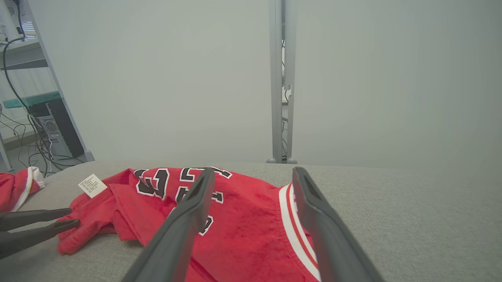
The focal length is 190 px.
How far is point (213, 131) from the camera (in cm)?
73.7
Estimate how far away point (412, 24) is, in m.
0.48
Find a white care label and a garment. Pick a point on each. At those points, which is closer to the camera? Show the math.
White care label: pixel (91, 185), depth ≈ 27.5 cm
Garment: pixel (253, 245), depth ≈ 16.1 cm
Depths: 16.1 < 27.5
Closer: garment
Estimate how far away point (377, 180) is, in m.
0.34
